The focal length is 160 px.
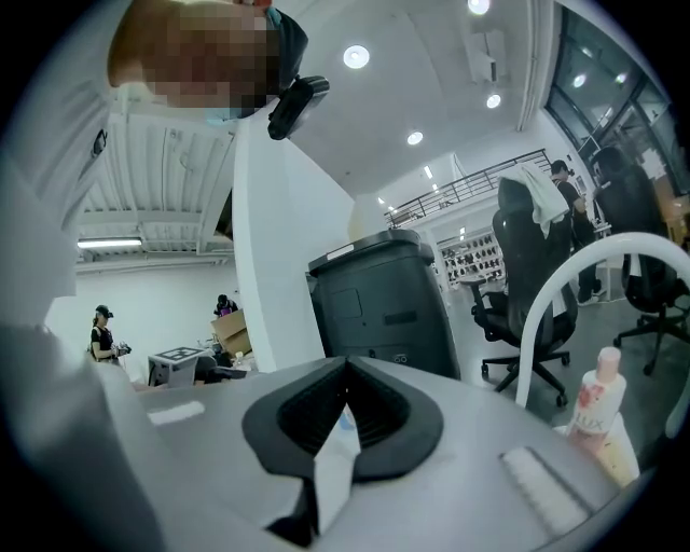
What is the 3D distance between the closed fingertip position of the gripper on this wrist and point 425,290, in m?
0.55

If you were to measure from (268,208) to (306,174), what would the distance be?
2191 mm

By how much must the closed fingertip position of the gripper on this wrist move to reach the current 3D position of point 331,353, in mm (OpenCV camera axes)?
(-57, 325, 653)

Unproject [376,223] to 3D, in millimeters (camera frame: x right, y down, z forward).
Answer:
(352, -577, 1724)

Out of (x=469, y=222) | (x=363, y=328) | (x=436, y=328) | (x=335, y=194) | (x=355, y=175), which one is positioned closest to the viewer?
(x=436, y=328)

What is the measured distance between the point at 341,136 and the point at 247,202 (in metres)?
4.85

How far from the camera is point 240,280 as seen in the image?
662mm

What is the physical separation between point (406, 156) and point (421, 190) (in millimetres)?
1254

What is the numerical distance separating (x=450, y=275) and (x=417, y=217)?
7.425 feet

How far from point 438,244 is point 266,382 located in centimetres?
595.3

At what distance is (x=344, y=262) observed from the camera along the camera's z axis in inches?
27.31

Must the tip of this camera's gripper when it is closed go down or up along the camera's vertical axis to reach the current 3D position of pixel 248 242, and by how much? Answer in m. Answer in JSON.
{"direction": "up", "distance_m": 0.188}

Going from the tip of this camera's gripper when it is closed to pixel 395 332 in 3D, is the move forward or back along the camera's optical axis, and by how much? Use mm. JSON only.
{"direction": "forward", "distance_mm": 469}

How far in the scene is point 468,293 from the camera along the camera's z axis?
343.6 centimetres

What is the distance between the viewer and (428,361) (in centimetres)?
51.7

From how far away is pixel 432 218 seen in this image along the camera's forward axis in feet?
15.91

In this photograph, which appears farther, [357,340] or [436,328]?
[357,340]

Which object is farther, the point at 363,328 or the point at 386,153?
the point at 386,153

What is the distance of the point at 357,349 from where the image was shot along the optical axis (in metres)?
0.66

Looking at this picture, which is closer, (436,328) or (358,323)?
(436,328)

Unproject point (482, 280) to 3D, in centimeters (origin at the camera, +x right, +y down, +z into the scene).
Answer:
(75.0, 2.5, 73.6)

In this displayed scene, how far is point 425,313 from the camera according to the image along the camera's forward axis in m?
0.54

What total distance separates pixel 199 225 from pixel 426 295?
3.14 meters

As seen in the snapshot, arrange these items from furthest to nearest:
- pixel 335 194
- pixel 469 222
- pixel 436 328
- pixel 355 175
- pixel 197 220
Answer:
pixel 355 175, pixel 469 222, pixel 335 194, pixel 197 220, pixel 436 328

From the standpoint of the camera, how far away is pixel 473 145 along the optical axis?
137.25 inches

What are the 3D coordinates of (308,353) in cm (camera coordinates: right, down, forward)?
(-15.0, 32.4, 64.4)

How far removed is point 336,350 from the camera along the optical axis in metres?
0.74
